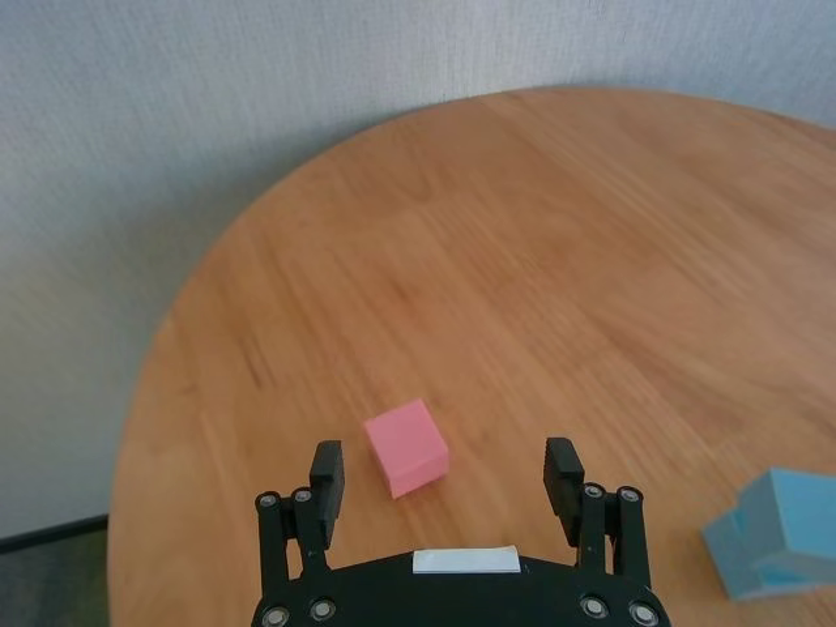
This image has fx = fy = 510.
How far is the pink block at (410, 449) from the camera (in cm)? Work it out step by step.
Real size ≈ 4.0 cm
Endpoints: (393, 409), (424, 483)
Apparent size = √((424 − 393)² + (483 − 409)²) = 80 px
Depth = focal length × real size / apparent size = 510 × 4.0 / 80 = 25.5 cm
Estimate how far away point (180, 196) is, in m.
0.479
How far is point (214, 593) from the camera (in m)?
0.227
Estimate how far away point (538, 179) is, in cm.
39.3
